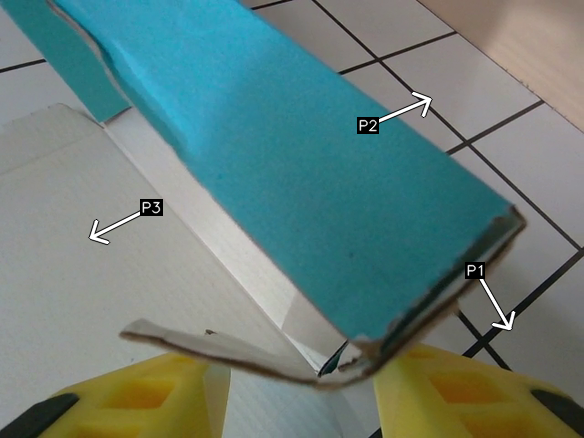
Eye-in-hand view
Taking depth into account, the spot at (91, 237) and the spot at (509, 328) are 22.5 cm apart.
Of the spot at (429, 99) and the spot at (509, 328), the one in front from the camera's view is the spot at (509, 328).
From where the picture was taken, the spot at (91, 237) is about 18.5 cm away.
